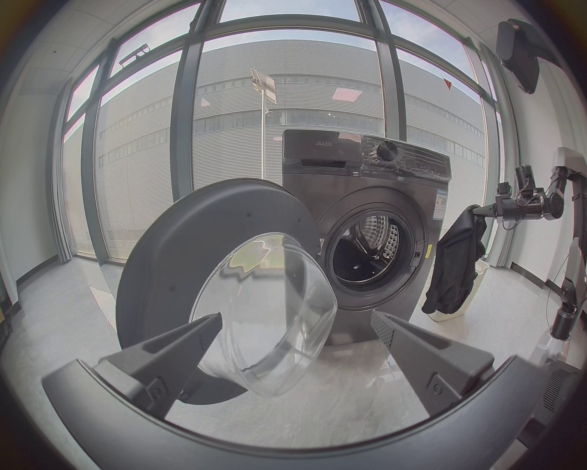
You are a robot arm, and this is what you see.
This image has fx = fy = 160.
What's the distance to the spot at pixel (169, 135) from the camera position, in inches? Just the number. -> 31.5
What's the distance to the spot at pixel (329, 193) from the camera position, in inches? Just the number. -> 16.9
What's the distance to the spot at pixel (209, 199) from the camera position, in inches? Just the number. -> 6.7
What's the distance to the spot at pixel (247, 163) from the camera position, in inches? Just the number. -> 39.9
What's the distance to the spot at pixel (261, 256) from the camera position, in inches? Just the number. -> 9.5
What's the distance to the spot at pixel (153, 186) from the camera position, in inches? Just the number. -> 36.1
